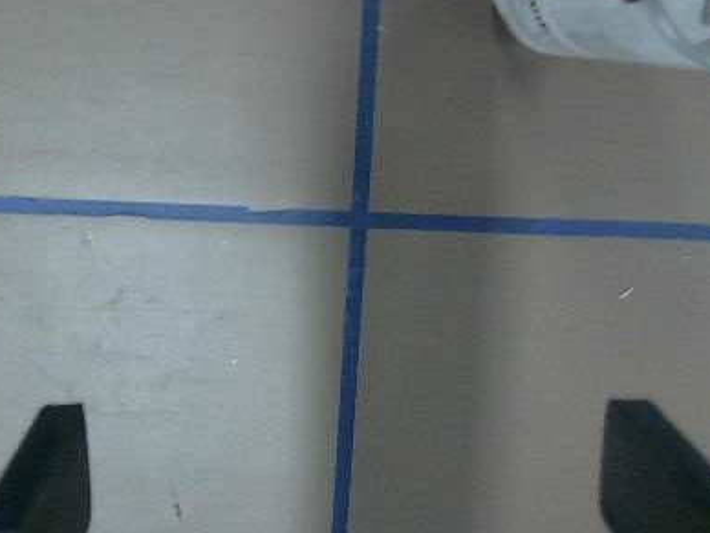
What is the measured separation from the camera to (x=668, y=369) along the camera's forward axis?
53.9 cm

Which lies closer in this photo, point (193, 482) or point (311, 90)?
point (311, 90)

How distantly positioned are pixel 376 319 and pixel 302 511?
13.5cm

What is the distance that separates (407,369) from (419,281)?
5.6 centimetres

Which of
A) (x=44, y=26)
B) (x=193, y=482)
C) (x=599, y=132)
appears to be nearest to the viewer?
(x=44, y=26)

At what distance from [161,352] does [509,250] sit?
21.4 cm

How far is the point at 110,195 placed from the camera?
18.91 inches

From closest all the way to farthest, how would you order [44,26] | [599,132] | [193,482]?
[44,26]
[599,132]
[193,482]

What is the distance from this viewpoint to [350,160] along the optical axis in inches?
19.14

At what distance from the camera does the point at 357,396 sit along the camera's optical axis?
52.9 cm

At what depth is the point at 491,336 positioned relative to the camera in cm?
52.4

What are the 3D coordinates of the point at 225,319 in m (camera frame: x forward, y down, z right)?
(0.508, 0.032, -0.077)

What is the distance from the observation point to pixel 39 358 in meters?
0.505

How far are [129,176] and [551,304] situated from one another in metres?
0.259

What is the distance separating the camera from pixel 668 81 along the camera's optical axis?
19.24 inches

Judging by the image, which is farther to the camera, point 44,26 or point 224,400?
point 224,400

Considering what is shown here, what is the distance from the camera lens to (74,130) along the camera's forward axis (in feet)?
1.536

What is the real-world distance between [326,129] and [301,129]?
1.4 cm

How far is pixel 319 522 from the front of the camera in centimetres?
55.2

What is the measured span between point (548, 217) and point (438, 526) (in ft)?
0.684

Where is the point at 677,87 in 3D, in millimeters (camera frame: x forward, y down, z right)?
(490, -101, 180)

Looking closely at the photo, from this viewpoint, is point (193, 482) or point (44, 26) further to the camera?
point (193, 482)

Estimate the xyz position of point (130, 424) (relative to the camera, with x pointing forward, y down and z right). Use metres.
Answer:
(0.522, 0.096, -0.137)
